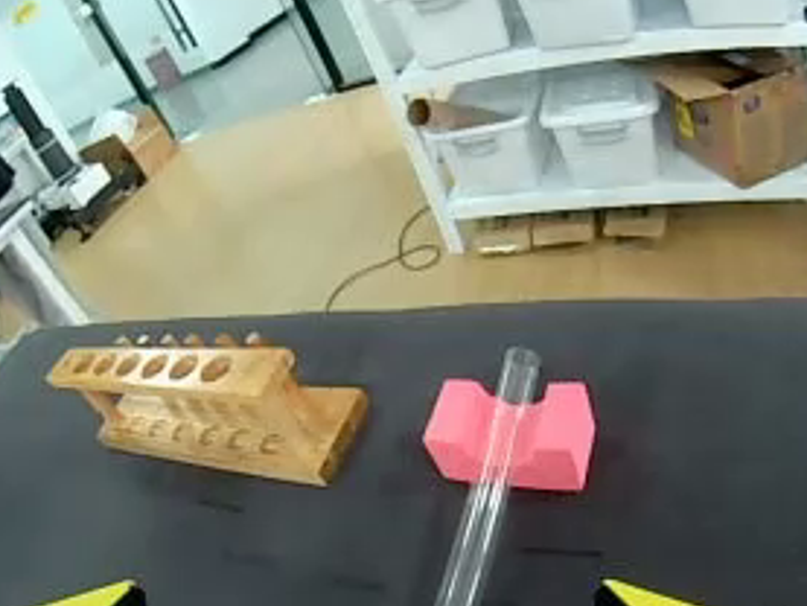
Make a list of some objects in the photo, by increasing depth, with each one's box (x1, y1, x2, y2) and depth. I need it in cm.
1. pink block: [422, 379, 594, 492], 28.3 cm
2. wooden test tube rack: [50, 347, 367, 487], 40.8 cm
3. white plastic bin: [539, 64, 658, 186], 134.5 cm
4. white plastic bin: [422, 76, 548, 195], 155.4 cm
5. cardboard box: [600, 207, 667, 239], 156.6 cm
6. cardboard box: [530, 210, 597, 248], 169.0 cm
7. cardboard box: [469, 216, 533, 256], 178.2 cm

